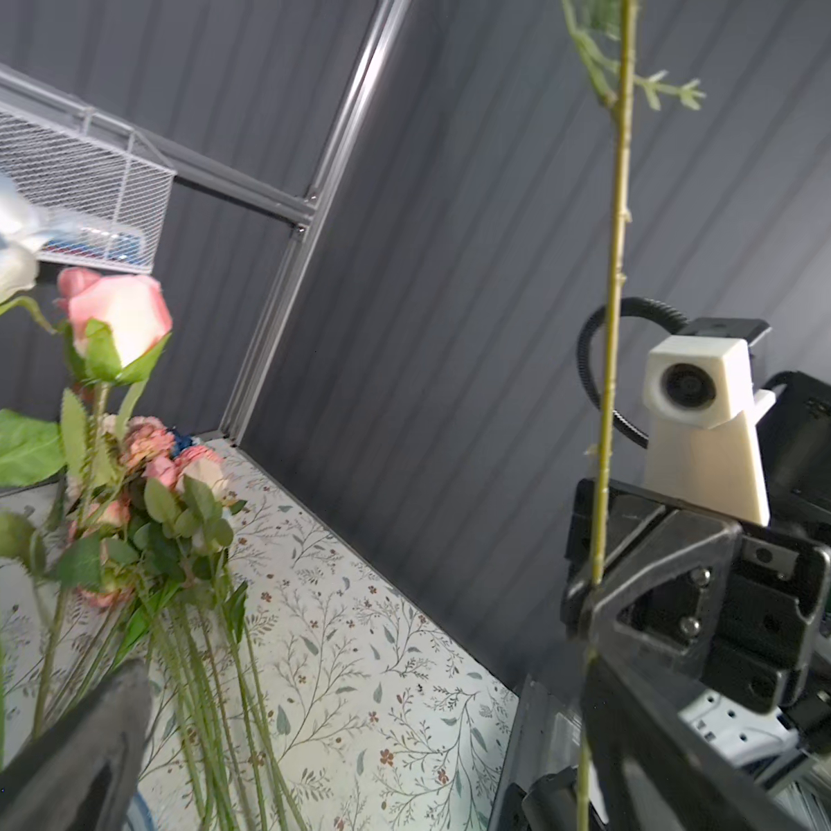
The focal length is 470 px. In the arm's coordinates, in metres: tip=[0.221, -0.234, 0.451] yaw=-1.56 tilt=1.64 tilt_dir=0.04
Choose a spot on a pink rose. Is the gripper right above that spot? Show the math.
Pink rose: pixel (123, 301)
Going straight down, the gripper lands: below the picture
Gap right in the picture: about -0.130 m
Gap up in the picture: about 0.178 m
Picture right, in the arm's axes = (cos(yaw), sin(yaw)) = (cos(-1.56), sin(-1.56)) = (0.011, -1.000)
Picture up, in the arm's axes = (-sin(yaw), cos(yaw)) = (1.000, 0.011)
Move = gap right * picture right + gap up * picture up = -0.130 * (0.011, -1.000) + 0.178 * (1.000, 0.011) = (0.177, 0.132) m
Goal = tip + move = (0.221, -0.234) + (0.177, 0.132) = (0.398, -0.102) m
Distance to move = sqrt(0.177^2 + 0.132^2) = 0.221 m
Lined up (within 0.02 m)? 0.221 >= 0.02, so no
